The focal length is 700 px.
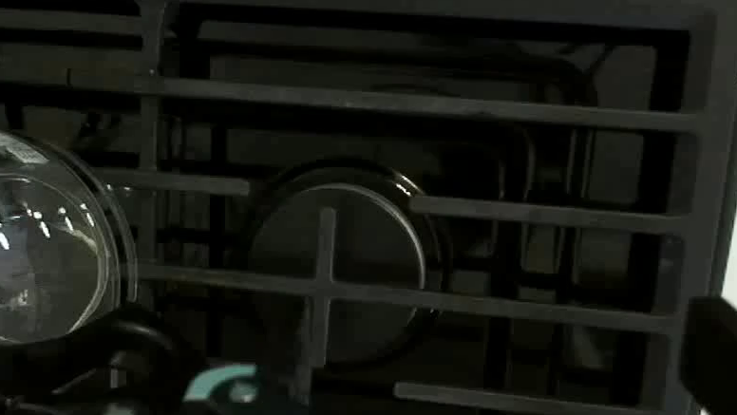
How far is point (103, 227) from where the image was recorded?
0.347 meters

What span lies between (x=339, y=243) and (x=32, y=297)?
0.172 meters

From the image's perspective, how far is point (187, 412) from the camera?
11.7 centimetres

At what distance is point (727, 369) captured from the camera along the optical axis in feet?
0.458

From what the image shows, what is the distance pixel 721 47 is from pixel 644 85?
0.044m

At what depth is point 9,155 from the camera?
0.326 meters

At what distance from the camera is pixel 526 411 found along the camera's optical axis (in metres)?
0.369

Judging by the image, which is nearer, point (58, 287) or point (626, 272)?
point (58, 287)

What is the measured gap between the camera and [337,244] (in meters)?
0.416

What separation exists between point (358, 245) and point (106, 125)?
0.545 feet

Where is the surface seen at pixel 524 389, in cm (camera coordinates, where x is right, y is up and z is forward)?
(9.4, -11.0, 41.5)

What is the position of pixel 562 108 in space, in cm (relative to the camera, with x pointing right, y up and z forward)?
(9.8, 5.0, 35.6)

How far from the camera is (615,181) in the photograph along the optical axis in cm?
38.7

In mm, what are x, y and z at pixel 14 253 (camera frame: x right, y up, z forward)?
(-152, -20, 298)

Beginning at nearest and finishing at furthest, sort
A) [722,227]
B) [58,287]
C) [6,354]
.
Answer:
[6,354]
[58,287]
[722,227]

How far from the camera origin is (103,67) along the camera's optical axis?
39.8 cm

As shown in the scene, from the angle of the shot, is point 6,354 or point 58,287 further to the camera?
point 58,287

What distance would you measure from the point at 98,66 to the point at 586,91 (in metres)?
0.272

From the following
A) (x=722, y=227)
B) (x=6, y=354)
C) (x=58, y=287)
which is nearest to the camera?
(x=6, y=354)

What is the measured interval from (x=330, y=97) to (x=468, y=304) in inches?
5.12

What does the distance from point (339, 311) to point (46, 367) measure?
0.165 metres

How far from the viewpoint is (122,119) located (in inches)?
16.36

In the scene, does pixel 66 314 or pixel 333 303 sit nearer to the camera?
pixel 66 314
